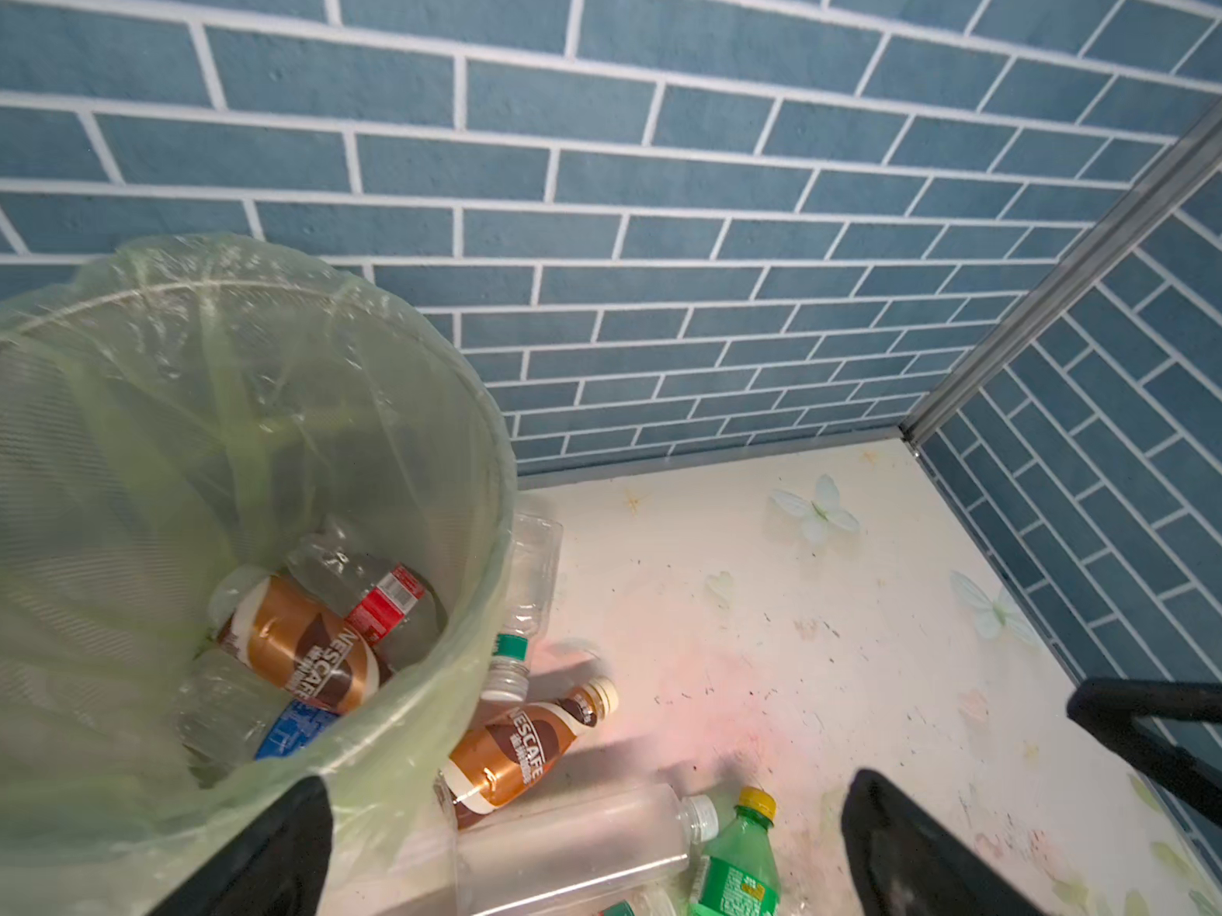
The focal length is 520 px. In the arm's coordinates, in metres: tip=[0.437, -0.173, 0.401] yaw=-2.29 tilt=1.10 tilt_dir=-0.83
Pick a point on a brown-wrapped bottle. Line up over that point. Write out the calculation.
Brown-wrapped bottle: pixel (302, 654)
Where the gripper would land: (474, 874)
Offset right in the picture ~ -0.131 m
Offset up in the picture ~ 0.114 m
Picture right, in the arm's axes = (cos(yaw), sin(yaw)) = (cos(-2.29), sin(-2.29)) = (-0.659, -0.752)
Picture up, in the arm's axes = (-sin(yaw), cos(yaw)) = (0.752, -0.659)
Move = offset right * picture right + offset up * picture up = -0.131 * (-0.659, -0.752) + 0.114 * (0.752, -0.659) = (0.172, 0.023) m
Goal = tip + move = (0.437, -0.173) + (0.172, 0.023) = (0.609, -0.150) m
Length of the move = sqrt(0.172**2 + 0.023**2) = 0.174 m
Already lined up (within 0.02 m)? 0.174 >= 0.02, so no
